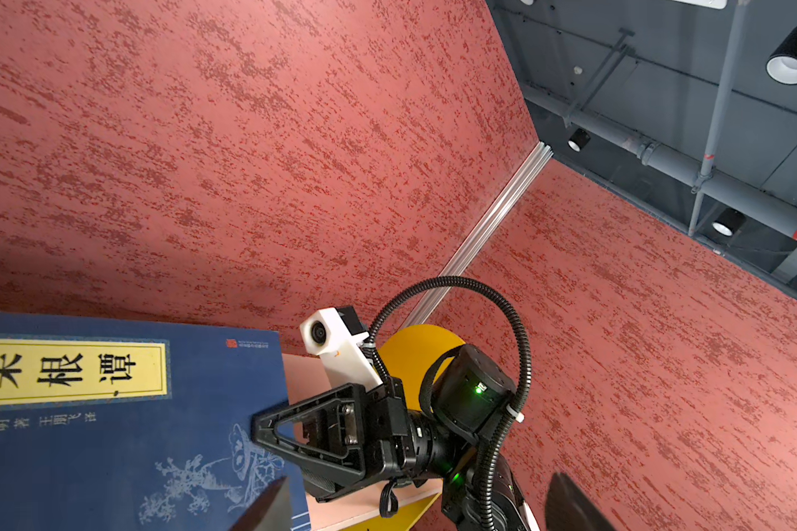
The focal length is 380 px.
If the navy book were pushed directly toward the centre of the photo, which way would it move in the image, right or left?
right
The navy book lands on which side, left or right, if the image is flipped top-to-bottom?
left
